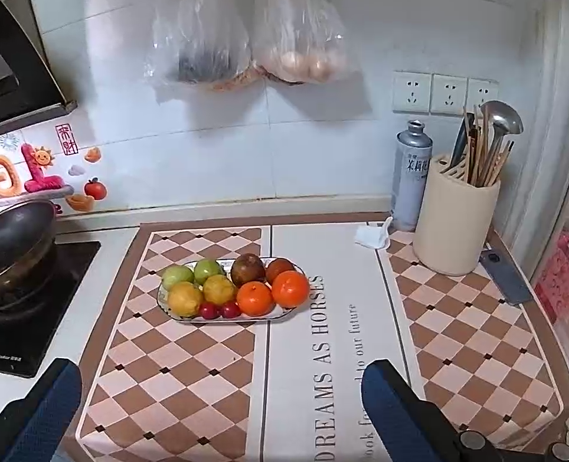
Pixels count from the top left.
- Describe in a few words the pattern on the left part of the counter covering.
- Brown and pale pink diamond checks
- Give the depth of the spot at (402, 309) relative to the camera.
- Estimated at 63.3 cm.
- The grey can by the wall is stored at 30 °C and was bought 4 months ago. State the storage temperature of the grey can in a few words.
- 30 °C
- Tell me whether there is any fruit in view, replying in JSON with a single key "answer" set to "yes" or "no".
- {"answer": "yes"}
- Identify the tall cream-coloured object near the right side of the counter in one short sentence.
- It is a holder filled with kitchen utensils.
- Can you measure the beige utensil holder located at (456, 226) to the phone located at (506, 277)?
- My estimate is 19.2 cm.
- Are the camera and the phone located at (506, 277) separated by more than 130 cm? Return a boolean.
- false
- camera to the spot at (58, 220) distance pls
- Close to 85.6 cm.
